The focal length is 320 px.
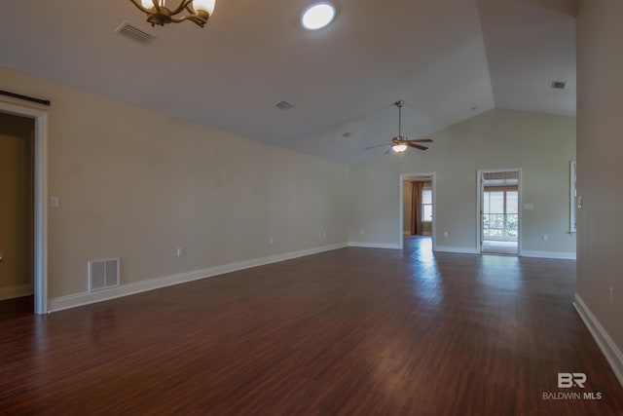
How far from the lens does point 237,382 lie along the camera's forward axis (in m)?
2.16

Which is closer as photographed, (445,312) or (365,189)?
(445,312)

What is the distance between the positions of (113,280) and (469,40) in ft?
19.2

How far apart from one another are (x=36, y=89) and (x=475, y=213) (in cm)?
895

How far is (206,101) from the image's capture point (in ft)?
15.3

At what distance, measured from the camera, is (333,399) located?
1951mm

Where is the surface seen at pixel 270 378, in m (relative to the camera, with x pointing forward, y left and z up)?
(2.21, 0.29, -1.18)

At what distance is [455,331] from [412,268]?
3.35 meters

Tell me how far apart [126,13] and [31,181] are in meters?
3.06

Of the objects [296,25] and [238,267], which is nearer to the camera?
[296,25]

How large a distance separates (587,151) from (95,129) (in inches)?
219

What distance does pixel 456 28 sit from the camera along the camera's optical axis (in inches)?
164

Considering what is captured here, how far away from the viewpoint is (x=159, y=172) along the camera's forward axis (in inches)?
185

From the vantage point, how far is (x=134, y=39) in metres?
3.20

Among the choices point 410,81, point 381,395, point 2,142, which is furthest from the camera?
point 410,81

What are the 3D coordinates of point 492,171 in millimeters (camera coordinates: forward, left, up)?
(8211, -4661, 930)

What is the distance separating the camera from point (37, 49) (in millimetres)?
3121

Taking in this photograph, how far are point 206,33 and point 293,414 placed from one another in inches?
138

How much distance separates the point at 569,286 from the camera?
15.8 feet

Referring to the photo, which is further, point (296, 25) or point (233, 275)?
point (233, 275)

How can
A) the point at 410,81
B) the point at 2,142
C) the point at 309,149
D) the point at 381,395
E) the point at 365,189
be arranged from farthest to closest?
the point at 365,189, the point at 309,149, the point at 410,81, the point at 2,142, the point at 381,395

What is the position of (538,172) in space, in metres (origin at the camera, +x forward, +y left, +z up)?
(7.67, -5.48, 0.84)

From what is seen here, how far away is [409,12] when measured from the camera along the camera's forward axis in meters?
3.65
